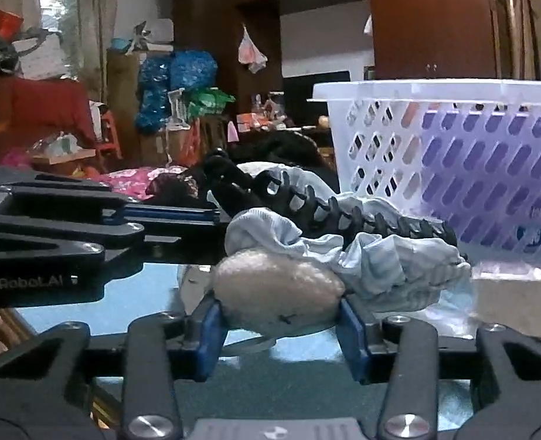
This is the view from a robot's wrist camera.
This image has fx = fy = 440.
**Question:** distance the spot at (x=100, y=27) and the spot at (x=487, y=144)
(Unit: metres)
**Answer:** About 3.81 metres apart.

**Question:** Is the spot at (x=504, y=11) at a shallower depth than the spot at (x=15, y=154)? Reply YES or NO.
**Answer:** YES

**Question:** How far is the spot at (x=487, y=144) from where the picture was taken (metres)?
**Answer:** Its depth is about 0.25 metres.

